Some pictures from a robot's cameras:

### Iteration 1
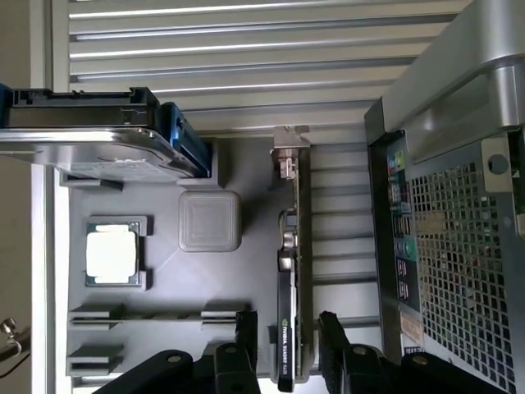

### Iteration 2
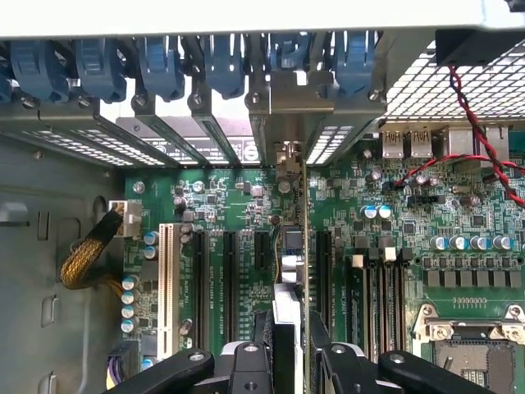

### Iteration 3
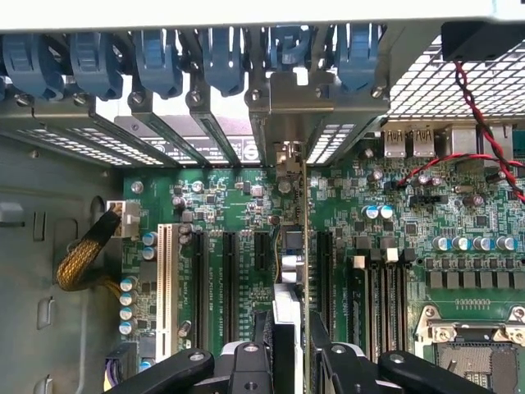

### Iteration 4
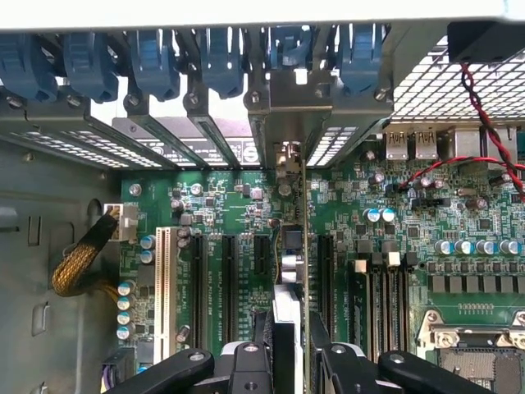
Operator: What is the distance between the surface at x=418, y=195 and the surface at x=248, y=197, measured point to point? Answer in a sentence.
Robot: The surface at x=248, y=197 lies at a distance from the surface at x=418, y=195 of about 111 mm.
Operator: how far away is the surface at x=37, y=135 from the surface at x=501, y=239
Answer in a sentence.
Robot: Taking depth into account, the surface at x=501, y=239 and the surface at x=37, y=135 are 261 mm apart.
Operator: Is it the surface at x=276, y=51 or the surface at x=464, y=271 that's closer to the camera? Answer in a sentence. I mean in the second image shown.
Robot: From the camera's viewpoint, the closer of the surface at x=276, y=51 and the surface at x=464, y=271 is the surface at x=276, y=51.
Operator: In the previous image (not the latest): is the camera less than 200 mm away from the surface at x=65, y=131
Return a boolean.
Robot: true
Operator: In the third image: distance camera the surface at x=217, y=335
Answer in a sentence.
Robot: The camera sees the surface at x=217, y=335 at a depth of 212 mm.
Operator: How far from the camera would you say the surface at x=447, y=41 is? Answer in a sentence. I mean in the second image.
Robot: The depth at the surface at x=447, y=41 is 87 mm.
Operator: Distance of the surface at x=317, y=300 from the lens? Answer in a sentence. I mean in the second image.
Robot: Looking through the camera, the surface at x=317, y=300 is about 213 mm away.
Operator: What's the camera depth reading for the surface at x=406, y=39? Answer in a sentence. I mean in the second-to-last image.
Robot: Along the camera's viewing axis, the surface at x=406, y=39 is 101 mm out.
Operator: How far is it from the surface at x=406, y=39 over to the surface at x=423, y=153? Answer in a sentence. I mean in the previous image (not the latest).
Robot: Measured point to point, the surface at x=406, y=39 and the surface at x=423, y=153 are 114 mm apart.
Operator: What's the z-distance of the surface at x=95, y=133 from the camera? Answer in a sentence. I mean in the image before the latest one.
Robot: The picture puts the surface at x=95, y=133 at a depth of 136 mm.
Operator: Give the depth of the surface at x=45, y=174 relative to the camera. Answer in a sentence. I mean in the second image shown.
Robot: The camera is separated from the surface at x=45, y=174 by 157 mm.
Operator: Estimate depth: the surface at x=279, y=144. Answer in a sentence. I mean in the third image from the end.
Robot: Seen from the camera, the surface at x=279, y=144 lies at a depth of 159 mm.
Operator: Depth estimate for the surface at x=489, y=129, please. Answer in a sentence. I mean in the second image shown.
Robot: The camera is separated from the surface at x=489, y=129 by 186 mm.
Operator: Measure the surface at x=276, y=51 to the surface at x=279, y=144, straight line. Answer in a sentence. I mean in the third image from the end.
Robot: Taking depth into account, the surface at x=276, y=51 and the surface at x=279, y=144 are 58 mm apart.
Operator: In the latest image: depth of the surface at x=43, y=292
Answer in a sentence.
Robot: From the lens, the surface at x=43, y=292 is about 156 mm away.
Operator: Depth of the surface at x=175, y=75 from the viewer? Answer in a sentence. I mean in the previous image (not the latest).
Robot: Measured from the camera, the surface at x=175, y=75 is 101 mm away.
